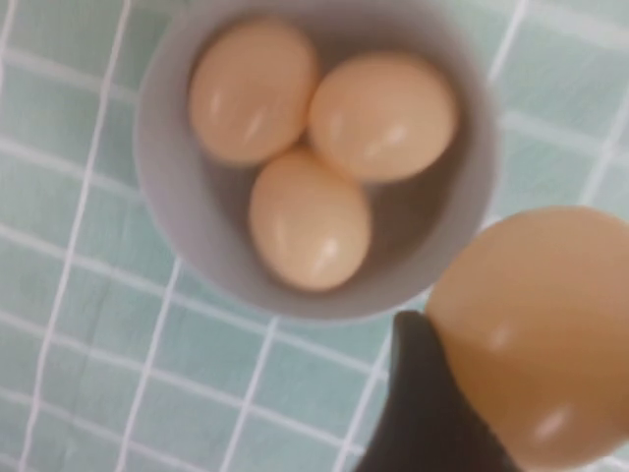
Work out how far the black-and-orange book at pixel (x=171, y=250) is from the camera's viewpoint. I don't see any black-and-orange book in this image.
Depth estimate for the held egg at pixel (x=540, y=325), please. 10.1 centimetres or so.
At which pixel can you see a bowl, and how far away, in cm? (x=162, y=147), 21.8 centimetres
So how far away from us is pixel (x=422, y=220) in this picture? Its depth is about 23.5 centimetres.
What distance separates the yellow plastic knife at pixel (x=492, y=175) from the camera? There isn't a yellow plastic knife in this view.
